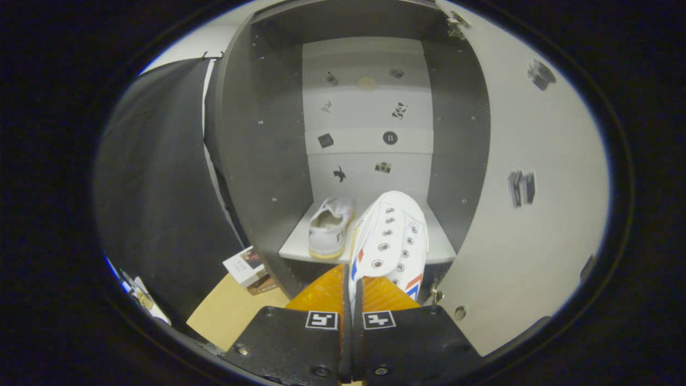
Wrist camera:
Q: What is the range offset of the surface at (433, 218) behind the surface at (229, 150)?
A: Estimated 7.7 inches.
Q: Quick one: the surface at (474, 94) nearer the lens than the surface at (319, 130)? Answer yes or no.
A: yes
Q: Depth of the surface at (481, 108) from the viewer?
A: Around 6.7 inches.
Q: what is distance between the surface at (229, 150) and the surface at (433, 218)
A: Roughly 18.0 inches.
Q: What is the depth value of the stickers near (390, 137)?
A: Depth: 17.3 inches.
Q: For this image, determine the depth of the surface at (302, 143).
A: Estimated at 18.3 inches.
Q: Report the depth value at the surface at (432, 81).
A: Looks like 12.9 inches.
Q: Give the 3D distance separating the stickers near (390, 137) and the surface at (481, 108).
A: I'd say 11.0 inches.
